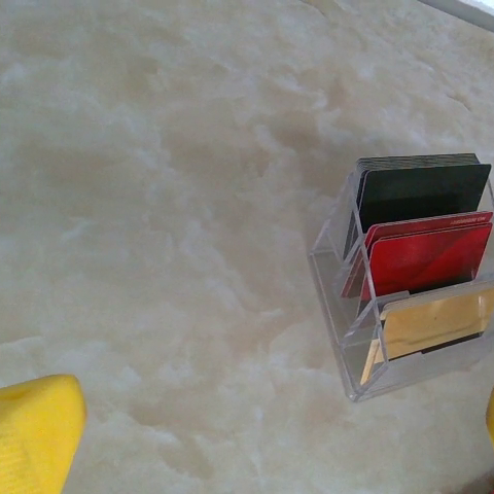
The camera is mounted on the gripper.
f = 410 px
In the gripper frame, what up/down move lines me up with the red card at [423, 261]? 3.5 cm down
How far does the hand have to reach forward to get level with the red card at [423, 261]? ~13.6 cm
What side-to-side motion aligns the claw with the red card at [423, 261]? 7.9 cm to the right
